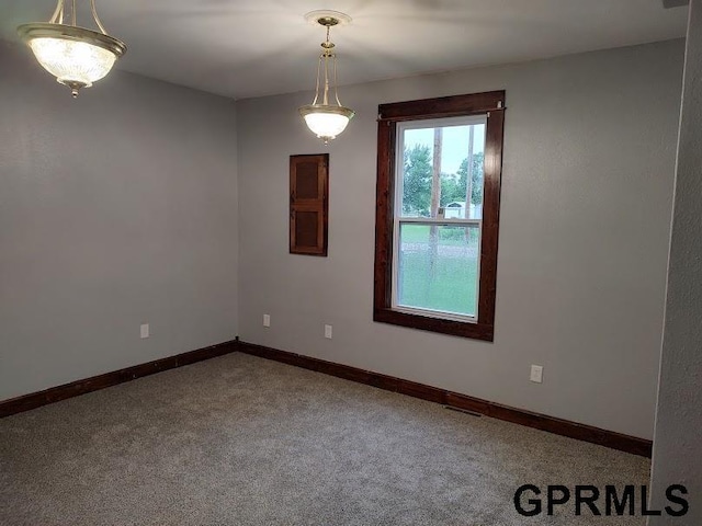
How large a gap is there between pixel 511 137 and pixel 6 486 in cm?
359

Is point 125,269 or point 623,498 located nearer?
point 623,498

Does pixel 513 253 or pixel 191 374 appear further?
pixel 191 374

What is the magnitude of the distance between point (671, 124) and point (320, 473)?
9.29 ft

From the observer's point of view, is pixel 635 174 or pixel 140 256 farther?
pixel 140 256

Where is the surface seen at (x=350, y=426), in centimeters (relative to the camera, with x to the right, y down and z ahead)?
(0, 111, 336)

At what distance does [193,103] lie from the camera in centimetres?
447

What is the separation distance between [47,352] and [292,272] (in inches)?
79.7

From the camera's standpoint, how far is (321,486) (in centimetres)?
262

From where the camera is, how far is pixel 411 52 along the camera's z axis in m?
3.23

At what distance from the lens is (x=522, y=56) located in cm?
323

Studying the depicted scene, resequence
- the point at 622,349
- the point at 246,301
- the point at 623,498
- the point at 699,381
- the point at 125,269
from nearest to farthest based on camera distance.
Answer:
the point at 699,381 → the point at 623,498 → the point at 622,349 → the point at 125,269 → the point at 246,301

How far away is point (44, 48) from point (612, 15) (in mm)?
2586

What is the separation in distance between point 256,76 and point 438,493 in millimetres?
3237

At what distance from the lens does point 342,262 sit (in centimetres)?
429

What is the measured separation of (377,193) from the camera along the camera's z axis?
4.02 metres

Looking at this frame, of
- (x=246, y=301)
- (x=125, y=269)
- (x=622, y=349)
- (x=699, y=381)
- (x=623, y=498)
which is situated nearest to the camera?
(x=699, y=381)

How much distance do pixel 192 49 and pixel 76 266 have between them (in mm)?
1808

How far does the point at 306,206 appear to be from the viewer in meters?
4.46

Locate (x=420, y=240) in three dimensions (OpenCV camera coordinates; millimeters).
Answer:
(555, -179, 3947)

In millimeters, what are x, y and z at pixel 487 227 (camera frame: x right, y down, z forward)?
(977, -255, 3541)

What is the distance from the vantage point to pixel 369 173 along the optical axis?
4.07 metres

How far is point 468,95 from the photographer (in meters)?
3.54
